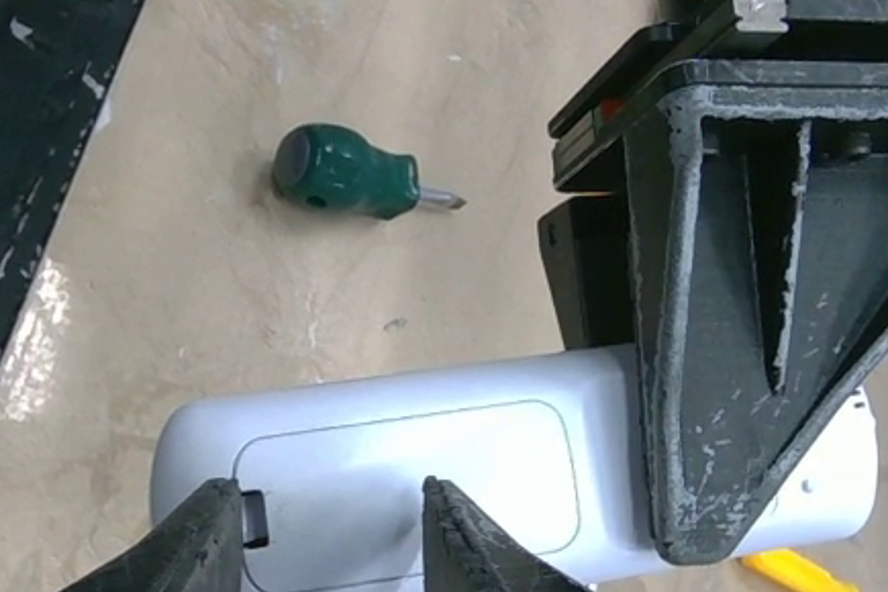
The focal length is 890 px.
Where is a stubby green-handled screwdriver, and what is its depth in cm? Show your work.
Location: (337, 172)
Opposite edges: (363, 213), (375, 145)
Size in the image = √((375 − 363)² + (213 − 145)²) = 69 px
True size ≈ 2.7 cm
Distance from the camera = focal length × true size ÷ size in the image = 890 × 2.7 ÷ 69 = 34.8 cm
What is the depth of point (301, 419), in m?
0.156
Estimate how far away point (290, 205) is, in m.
0.359
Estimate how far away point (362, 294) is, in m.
0.367
